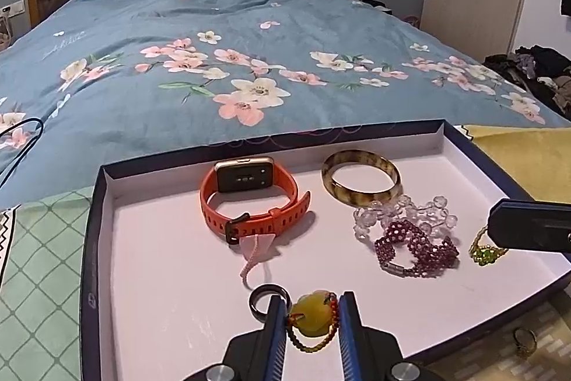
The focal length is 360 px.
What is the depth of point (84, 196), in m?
0.241
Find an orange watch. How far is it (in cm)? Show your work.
Pixel: (242, 175)
Edges: (201, 209), (297, 186)
Size in pixels = √((297 − 201)² + (209 − 186)²) = 99 px
Real size ≈ 6.7 cm
Depth = focal length × real size / size in pixels = 360 × 6.7 / 99 = 24.4 cm
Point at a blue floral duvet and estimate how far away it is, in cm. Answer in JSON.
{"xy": [220, 51], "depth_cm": 70.6}
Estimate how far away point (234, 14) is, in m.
1.092
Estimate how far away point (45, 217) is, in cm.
22.0
